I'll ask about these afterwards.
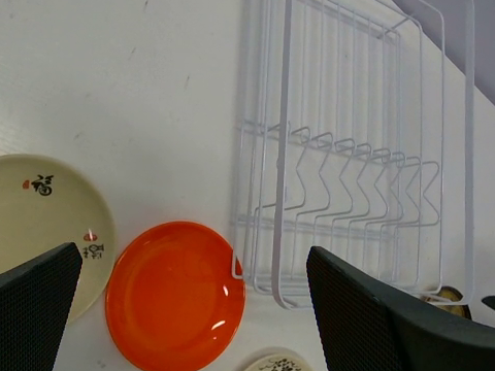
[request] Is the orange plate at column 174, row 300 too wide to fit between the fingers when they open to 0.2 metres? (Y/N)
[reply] N
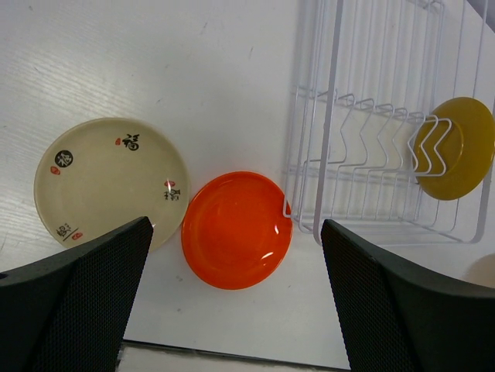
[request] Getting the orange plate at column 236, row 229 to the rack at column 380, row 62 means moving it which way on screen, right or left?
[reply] right
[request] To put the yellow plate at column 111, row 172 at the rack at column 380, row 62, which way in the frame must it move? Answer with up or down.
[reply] up
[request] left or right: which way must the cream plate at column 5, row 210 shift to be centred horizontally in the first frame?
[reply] right
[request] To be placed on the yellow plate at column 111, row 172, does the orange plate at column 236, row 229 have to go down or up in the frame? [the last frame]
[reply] up
